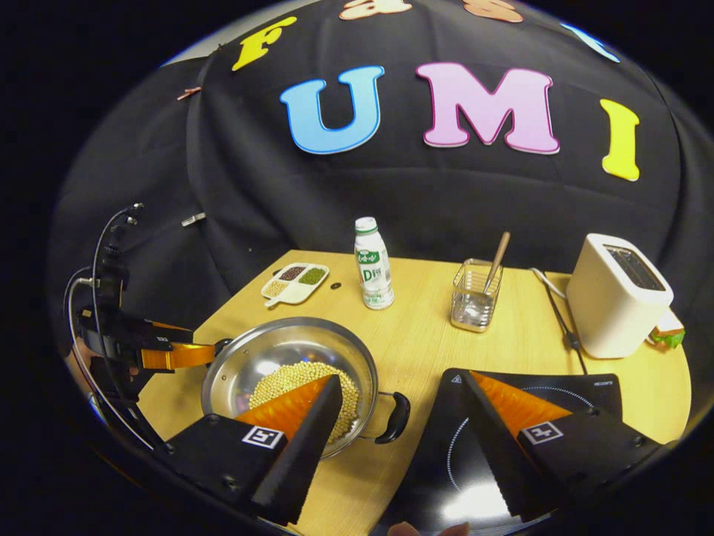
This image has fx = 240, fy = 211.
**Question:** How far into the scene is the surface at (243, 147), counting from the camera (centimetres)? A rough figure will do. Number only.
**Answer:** 65

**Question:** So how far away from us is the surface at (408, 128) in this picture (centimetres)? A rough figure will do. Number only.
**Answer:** 52

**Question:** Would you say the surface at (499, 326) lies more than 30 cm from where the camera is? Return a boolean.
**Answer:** true

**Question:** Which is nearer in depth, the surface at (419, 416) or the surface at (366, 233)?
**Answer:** surface at (419, 416)

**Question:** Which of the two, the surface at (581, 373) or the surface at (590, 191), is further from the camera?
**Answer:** surface at (590, 191)

